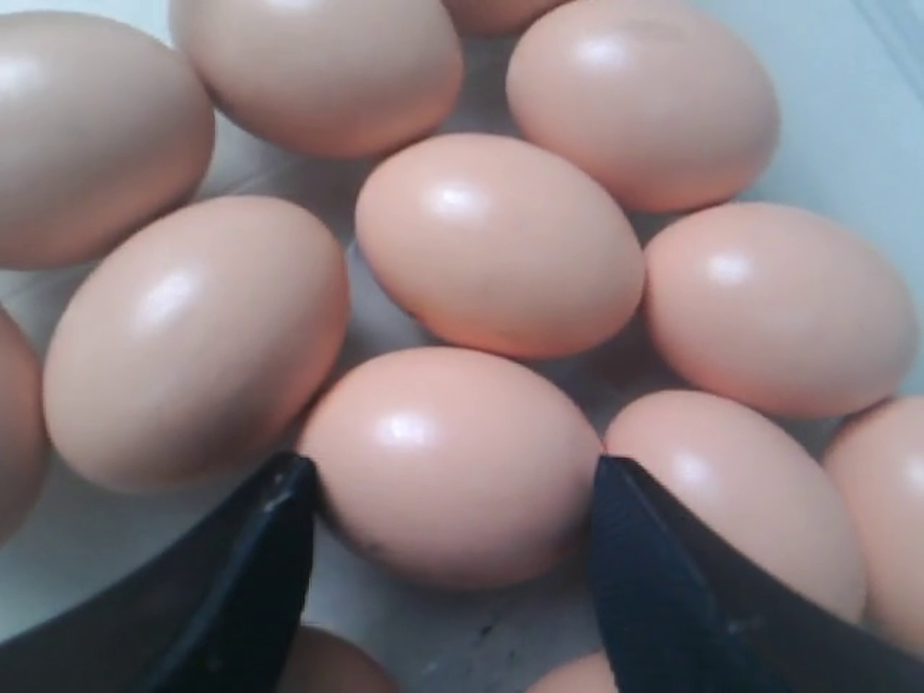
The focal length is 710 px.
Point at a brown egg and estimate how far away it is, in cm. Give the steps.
Pixel: (199, 338)
Endpoints: (79, 471), (311, 216)
Span in pixels = sqrt((311 - 79)^2 + (471 - 216)^2) = 345 px
True span ≈ 5.2 cm
Depth = focal length * true span / span in pixels = 710 * 5.2 / 345 = 10.7 cm
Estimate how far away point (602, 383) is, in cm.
15.7
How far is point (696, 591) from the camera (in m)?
0.078
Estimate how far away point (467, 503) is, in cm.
10.6
